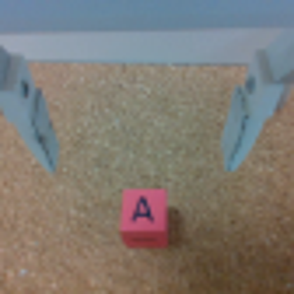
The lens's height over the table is 290 mm.
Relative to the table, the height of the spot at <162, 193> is 34 mm.
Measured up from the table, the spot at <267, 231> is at 0 mm.
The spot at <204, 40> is 22 mm above the table.
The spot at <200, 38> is 24 mm above the table.
